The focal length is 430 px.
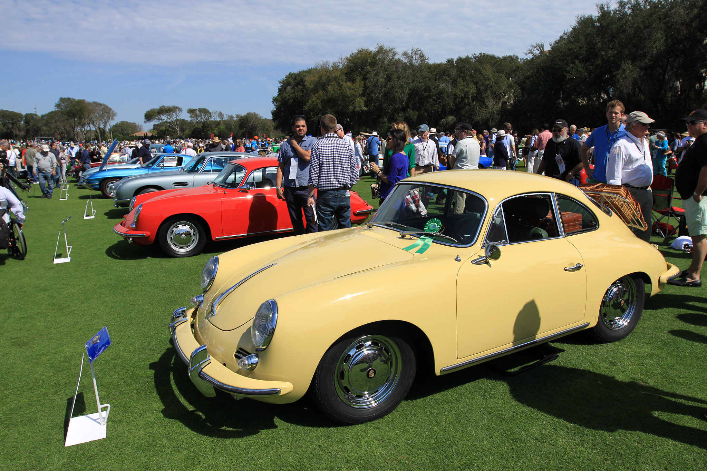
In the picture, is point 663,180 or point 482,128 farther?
point 482,128

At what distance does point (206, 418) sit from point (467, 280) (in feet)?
6.51

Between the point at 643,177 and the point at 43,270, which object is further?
the point at 43,270

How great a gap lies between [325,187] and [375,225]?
1.98 meters

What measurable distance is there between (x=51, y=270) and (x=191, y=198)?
2.30 meters

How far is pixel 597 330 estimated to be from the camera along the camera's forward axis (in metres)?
3.66

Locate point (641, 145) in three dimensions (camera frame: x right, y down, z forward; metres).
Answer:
(3.44, -1.07, 5.10)

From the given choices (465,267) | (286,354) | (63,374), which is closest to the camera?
(286,354)

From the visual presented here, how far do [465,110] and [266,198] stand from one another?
43.5 meters

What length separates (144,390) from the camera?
3.20 metres

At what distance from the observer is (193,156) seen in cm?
1355

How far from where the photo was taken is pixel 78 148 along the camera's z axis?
30391 millimetres

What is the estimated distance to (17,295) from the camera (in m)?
5.41

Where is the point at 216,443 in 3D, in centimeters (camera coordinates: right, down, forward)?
(-84, 127, 262)

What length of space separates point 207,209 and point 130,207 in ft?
6.99

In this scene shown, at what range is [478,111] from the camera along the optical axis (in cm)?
4472

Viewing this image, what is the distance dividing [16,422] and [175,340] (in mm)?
1127

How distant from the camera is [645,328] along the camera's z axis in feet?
13.4

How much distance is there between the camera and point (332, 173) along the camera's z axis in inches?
222

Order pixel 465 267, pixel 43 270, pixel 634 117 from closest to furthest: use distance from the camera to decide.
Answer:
pixel 465 267 → pixel 634 117 → pixel 43 270

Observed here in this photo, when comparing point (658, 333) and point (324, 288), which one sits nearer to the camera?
point (324, 288)

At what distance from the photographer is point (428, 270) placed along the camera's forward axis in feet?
9.18

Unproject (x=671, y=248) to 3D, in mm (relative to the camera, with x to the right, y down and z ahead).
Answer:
(4904, 207, 6586)
